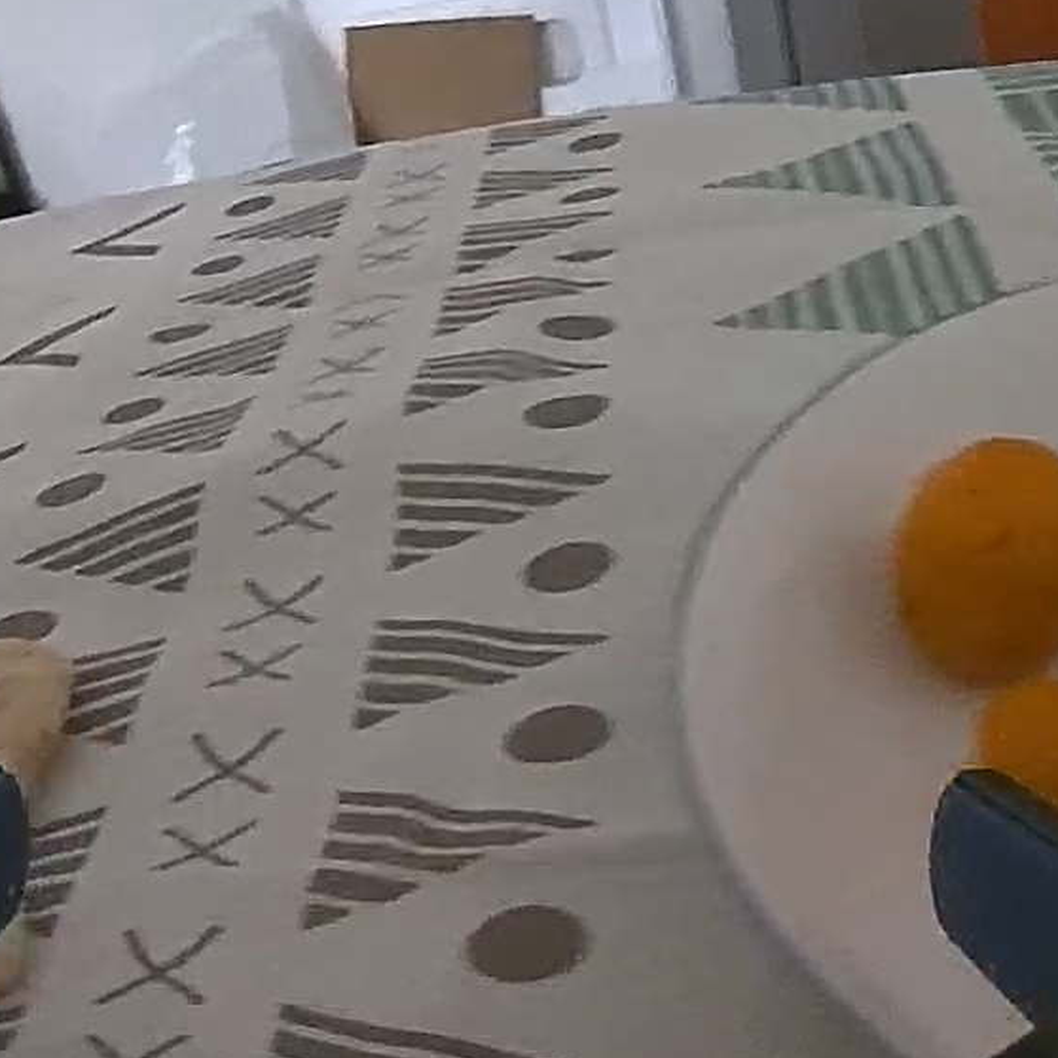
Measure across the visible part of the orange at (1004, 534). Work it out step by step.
Physical size ≈ 4.1 cm
Edges: (956, 679), (1036, 440)
Size in pixels = √((1036 − 956)² + (679 − 440)²) = 252 px
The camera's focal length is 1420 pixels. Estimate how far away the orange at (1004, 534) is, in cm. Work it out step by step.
Depth = focal length × physical size / size in pixels = 1420 × 4.1 / 252 = 23.1 cm
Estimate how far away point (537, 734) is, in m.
0.251
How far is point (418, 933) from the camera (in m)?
0.218
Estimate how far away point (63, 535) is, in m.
0.335
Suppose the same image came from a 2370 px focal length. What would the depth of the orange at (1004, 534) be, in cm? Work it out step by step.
Depth = focal length × physical size / size in pixels = 2370 × 4.1 / 252 = 38.6 cm
